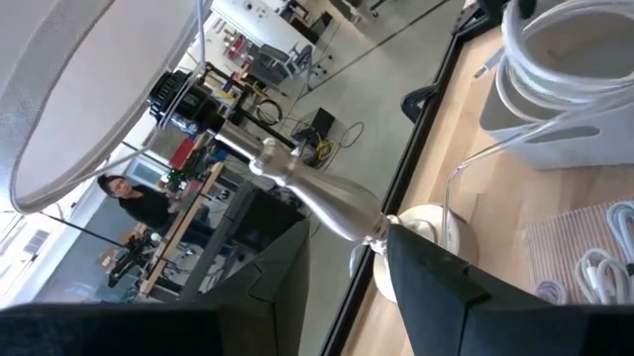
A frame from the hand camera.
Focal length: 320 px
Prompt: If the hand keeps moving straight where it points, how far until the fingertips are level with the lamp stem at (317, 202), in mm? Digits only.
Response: 195

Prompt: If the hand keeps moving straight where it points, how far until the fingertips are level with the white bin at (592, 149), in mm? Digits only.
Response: 171

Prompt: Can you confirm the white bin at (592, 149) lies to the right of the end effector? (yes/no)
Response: Yes.

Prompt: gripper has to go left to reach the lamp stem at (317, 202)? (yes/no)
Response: Yes.

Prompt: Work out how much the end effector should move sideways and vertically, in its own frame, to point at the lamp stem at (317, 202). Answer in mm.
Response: left: 13 / down: 73

